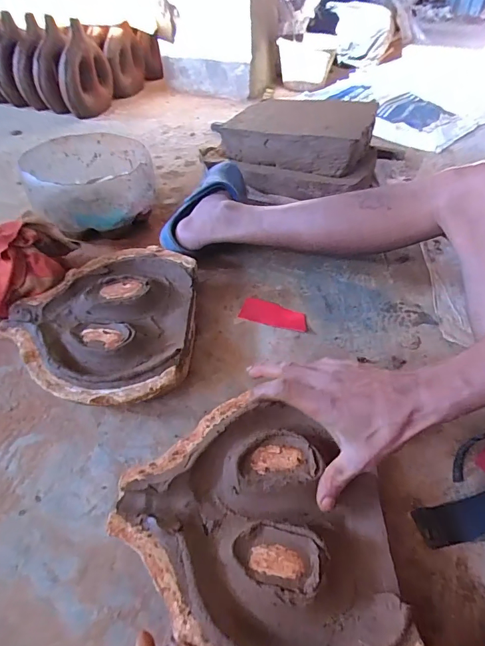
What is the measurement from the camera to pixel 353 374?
1.232ft

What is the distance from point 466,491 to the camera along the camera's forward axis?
0.424m

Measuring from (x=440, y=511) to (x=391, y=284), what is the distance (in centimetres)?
37.8

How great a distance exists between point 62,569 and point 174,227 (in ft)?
1.638

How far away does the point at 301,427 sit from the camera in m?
0.424

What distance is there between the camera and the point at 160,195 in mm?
870

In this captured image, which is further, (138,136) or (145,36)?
(145,36)

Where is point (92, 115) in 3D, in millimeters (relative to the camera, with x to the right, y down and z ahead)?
(-505, -698, 1273)

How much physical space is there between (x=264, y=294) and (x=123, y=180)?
323 millimetres

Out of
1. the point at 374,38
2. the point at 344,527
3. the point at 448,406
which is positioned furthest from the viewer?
the point at 374,38

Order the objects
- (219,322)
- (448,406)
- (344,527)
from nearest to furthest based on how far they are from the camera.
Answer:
(448,406), (344,527), (219,322)

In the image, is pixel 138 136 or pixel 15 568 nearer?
pixel 15 568

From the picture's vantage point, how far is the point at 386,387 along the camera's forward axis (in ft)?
1.150

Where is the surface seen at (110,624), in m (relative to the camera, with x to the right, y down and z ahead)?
(-0.117, 0.268, 0.337)

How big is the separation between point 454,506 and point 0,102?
1.649 meters

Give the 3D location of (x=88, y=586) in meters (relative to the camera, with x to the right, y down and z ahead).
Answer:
(-0.144, 0.247, 0.355)

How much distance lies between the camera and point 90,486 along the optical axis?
41.9cm

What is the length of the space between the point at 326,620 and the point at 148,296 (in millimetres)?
423

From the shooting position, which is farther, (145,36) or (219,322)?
(145,36)

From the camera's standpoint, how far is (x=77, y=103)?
3.988 feet

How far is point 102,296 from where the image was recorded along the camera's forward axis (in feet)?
1.791

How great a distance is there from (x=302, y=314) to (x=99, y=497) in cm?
37.9

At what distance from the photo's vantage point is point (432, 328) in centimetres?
58.9
